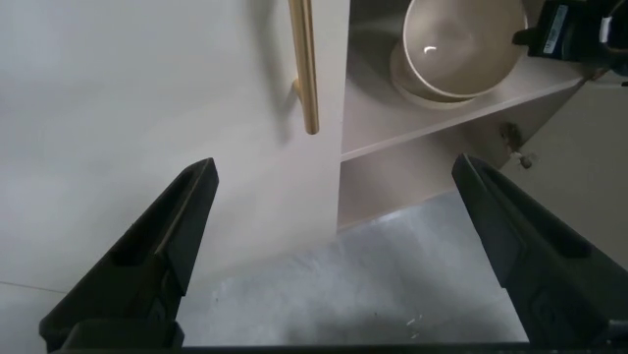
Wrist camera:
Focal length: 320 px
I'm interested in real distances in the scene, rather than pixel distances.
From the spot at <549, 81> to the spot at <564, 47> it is 181 millimeters.
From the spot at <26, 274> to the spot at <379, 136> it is 441 millimeters.
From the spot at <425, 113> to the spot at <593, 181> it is 297 millimeters.
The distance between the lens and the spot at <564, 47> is 296 millimeters.
